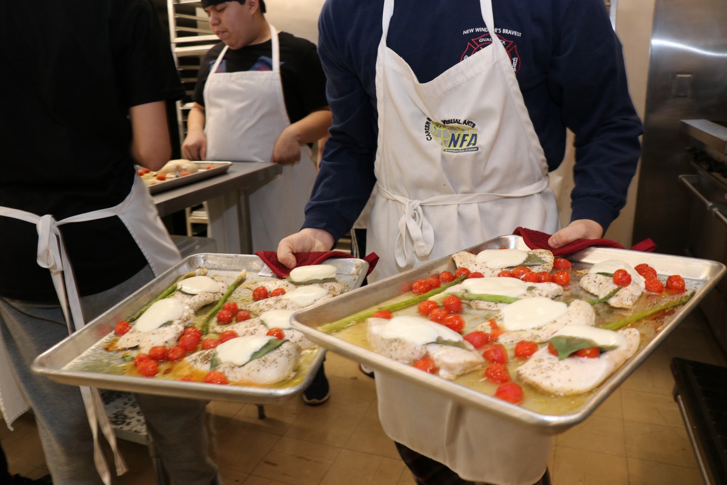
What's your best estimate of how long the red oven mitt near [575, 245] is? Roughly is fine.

Estimated 1 foot.

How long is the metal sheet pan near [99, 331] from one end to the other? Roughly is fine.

Somewhere around 2 feet.

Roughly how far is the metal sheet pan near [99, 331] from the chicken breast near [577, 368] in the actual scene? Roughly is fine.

About 3 feet, straight-line.

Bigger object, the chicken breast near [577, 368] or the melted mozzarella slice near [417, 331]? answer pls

bigger is the chicken breast

